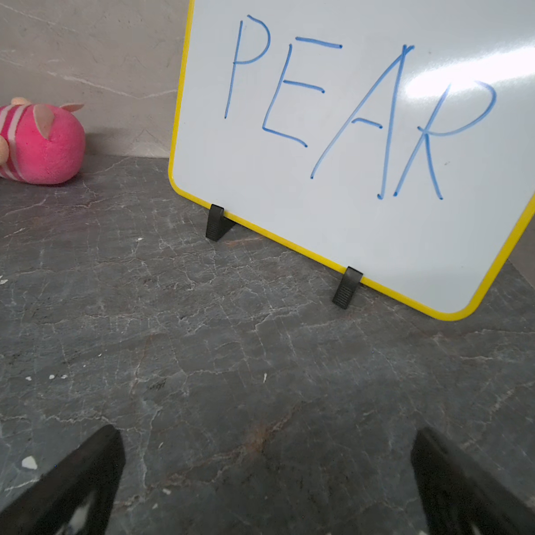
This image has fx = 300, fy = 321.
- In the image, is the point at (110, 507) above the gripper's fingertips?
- No.
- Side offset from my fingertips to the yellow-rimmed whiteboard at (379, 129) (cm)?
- Close to 7.3 centimeters to the right.
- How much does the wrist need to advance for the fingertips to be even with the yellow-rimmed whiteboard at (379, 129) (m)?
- Something like 0.169 meters.
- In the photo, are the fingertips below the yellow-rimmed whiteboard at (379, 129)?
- Yes.
